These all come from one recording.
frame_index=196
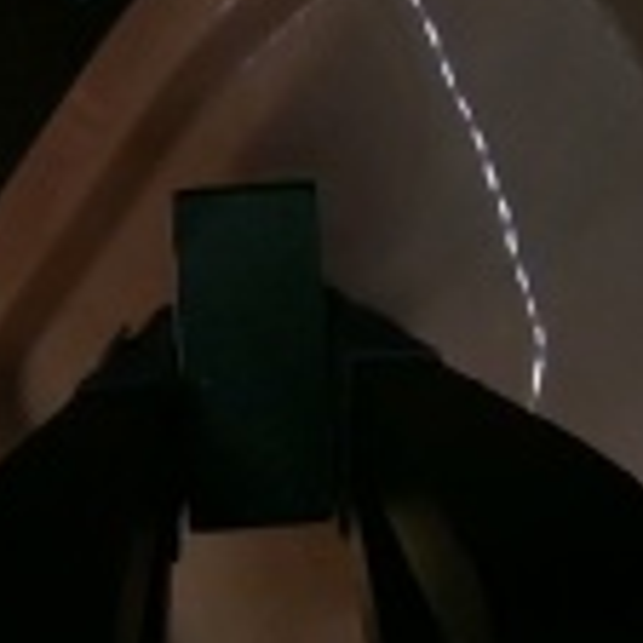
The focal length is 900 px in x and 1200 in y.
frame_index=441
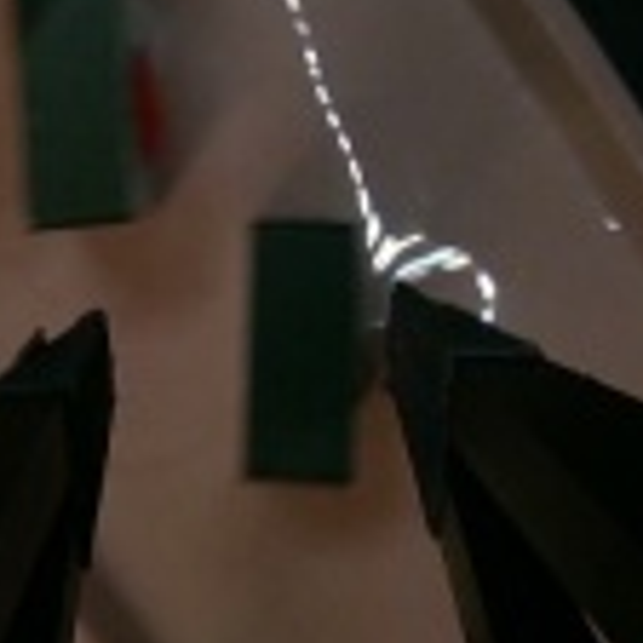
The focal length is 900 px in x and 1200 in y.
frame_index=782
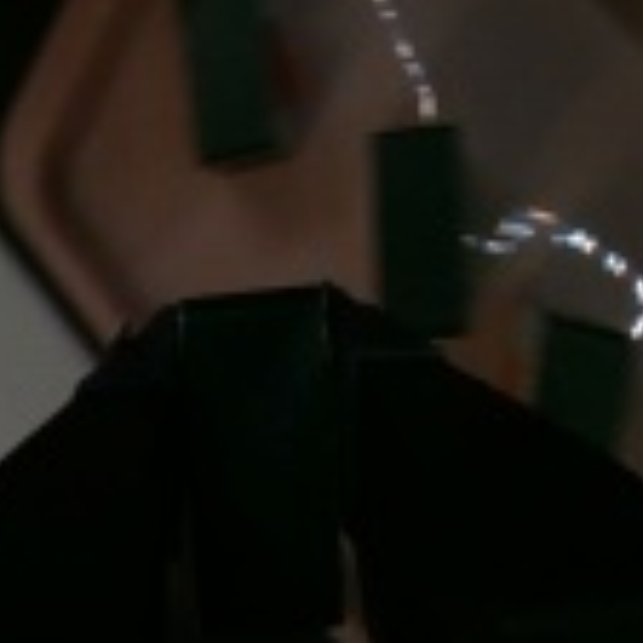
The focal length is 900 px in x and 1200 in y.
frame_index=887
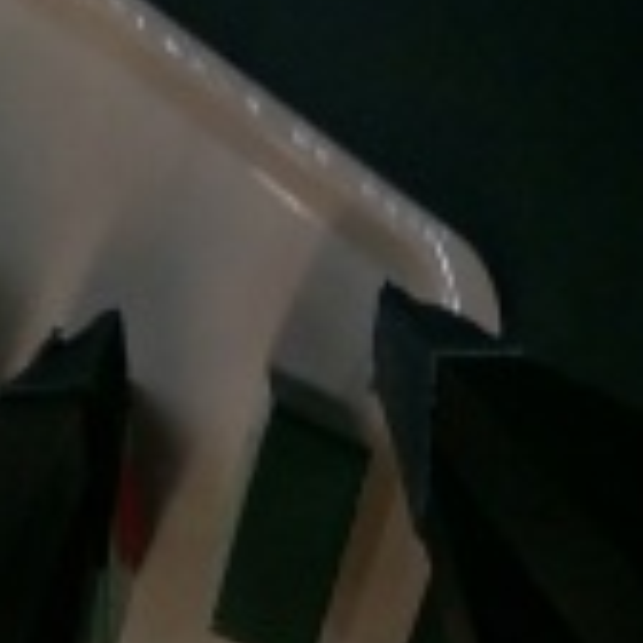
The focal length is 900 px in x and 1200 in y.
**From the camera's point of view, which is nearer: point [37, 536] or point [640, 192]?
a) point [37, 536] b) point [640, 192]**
a

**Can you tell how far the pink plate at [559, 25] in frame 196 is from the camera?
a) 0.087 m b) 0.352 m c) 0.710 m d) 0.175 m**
d

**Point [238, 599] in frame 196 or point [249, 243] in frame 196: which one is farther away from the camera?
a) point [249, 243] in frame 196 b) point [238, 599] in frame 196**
b

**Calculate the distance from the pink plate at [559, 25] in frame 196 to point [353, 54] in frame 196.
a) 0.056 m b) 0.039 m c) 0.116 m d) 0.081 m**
b

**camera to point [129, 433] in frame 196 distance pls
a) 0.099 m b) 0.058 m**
a

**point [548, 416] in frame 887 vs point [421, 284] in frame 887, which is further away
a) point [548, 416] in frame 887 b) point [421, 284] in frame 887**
b

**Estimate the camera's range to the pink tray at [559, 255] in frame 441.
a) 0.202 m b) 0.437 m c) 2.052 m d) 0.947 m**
a

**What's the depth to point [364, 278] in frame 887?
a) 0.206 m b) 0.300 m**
a

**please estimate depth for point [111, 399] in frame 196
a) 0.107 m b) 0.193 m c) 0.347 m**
a

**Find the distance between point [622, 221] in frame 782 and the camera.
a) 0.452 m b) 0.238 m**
b

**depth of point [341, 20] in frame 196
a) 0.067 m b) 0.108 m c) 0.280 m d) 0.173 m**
d

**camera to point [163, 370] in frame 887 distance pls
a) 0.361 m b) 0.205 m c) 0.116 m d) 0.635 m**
b

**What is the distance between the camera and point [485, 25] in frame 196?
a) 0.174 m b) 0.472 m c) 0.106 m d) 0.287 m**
a

